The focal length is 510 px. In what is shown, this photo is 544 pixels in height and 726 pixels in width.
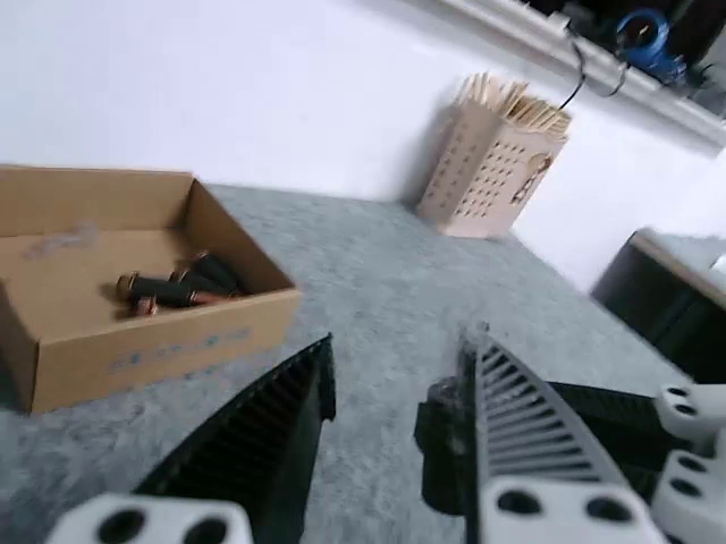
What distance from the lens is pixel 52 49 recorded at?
1.248ft

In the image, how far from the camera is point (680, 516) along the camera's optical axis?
0.309 ft

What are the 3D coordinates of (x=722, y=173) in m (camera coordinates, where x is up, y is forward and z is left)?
(0.221, 1.162, -0.815)

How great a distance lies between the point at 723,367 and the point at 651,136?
1.840ft

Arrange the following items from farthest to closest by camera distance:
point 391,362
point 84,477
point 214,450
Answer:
point 391,362, point 84,477, point 214,450

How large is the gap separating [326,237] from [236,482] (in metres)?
0.431

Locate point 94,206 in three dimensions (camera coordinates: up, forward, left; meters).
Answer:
(0.045, 0.356, 0.185)

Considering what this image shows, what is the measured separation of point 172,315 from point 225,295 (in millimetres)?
79

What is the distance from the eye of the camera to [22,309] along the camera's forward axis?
28.6 centimetres

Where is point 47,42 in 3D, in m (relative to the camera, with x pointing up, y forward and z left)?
(0.168, 0.376, 0.232)

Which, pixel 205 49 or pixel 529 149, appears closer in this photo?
pixel 205 49

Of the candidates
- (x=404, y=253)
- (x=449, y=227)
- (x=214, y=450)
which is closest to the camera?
(x=214, y=450)

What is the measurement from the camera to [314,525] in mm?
249

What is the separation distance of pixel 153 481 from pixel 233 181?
48.4 cm

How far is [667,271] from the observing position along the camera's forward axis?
1.171 metres

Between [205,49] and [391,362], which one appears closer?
[391,362]

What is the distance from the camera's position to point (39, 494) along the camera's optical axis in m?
0.212

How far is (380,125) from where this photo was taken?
60.4 centimetres

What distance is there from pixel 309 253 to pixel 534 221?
0.544m

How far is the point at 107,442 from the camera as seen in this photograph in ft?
0.795

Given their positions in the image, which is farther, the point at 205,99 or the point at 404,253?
the point at 404,253

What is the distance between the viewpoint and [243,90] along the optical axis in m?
0.488

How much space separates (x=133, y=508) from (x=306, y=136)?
0.519 m
